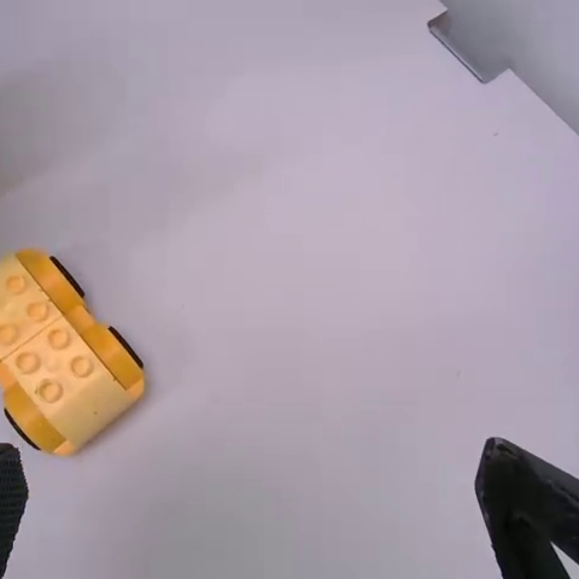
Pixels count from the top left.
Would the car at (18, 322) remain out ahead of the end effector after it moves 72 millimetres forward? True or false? true
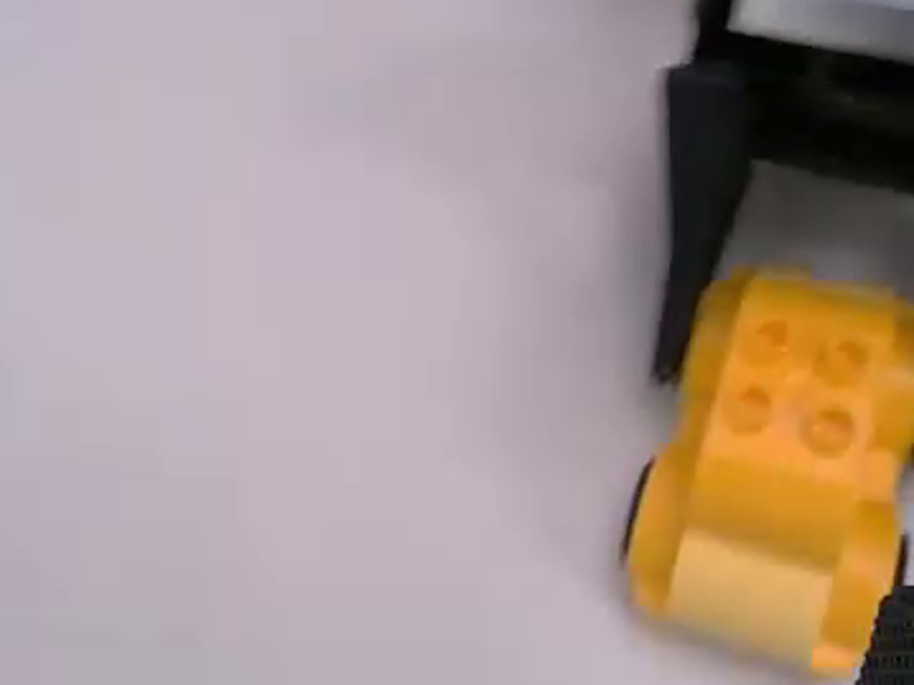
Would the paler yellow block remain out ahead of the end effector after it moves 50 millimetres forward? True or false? true
